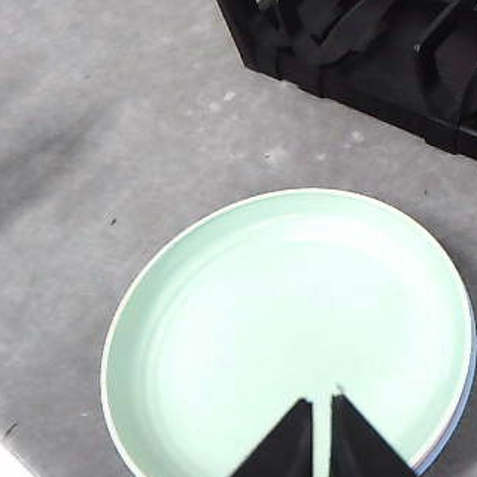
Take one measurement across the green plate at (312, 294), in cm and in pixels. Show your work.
Real span: about 20.6 cm
Opposite edges: (109, 332), (471, 377)
Span in pixels = sqrt((471 - 109)^2 + (377 - 332)^2) = 365 px
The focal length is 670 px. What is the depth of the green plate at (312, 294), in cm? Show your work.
Distance = focal length * real span / span in pixels = 670 * 20.6 / 365 = 37.8 cm
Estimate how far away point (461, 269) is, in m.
0.400
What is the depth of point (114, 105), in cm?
56.7
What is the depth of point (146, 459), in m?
0.355
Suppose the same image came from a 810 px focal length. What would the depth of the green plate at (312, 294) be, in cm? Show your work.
Distance = focal length * real span / span in pixels = 810 * 20.6 / 365 = 45.7 cm
